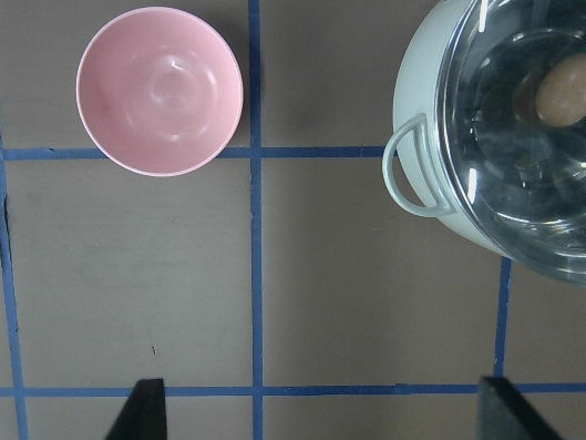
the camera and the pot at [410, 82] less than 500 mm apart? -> Yes
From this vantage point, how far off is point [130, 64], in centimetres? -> ~43.8 cm
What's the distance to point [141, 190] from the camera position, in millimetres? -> ~479 mm
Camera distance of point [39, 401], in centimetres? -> ~51.9 cm
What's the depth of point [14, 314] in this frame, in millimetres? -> ~500 mm
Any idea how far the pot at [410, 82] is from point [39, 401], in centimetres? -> ~47.0 cm
